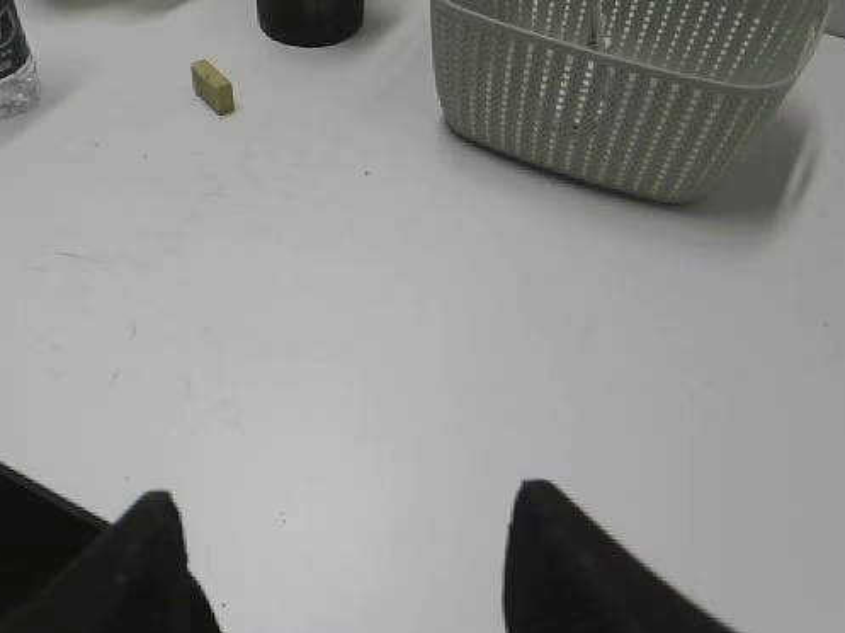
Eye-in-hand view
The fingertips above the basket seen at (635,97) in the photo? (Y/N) N
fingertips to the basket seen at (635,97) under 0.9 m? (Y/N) Y
